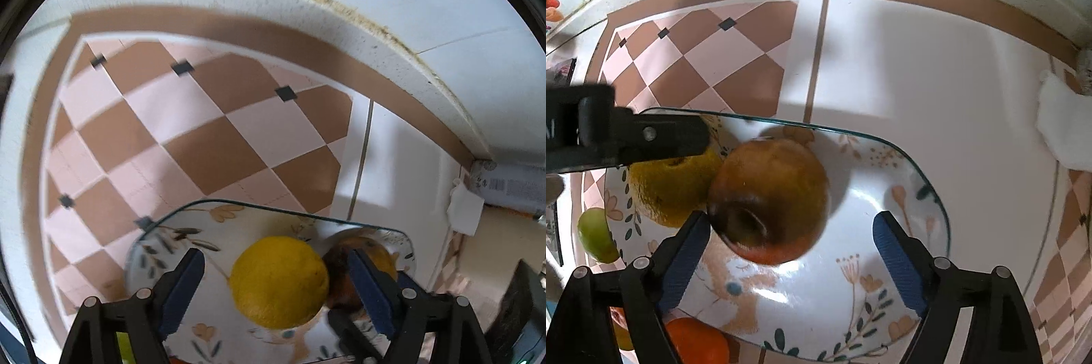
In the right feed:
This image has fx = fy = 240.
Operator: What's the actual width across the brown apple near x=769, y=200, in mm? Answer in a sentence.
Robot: The physical width of the brown apple near x=769, y=200 comes out to 57 millimeters.
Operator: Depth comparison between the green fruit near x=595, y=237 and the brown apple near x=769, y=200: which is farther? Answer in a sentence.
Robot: Seen from the camera, of the green fruit near x=595, y=237 and the brown apple near x=769, y=200 the further one is the green fruit.
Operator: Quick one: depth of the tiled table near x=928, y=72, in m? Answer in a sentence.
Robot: The tiled table near x=928, y=72 appears at a camera distance of 0.140 meters.
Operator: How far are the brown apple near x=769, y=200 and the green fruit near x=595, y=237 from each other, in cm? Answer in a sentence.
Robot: The brown apple near x=769, y=200 and the green fruit near x=595, y=237 are 20.0 centimeters apart.
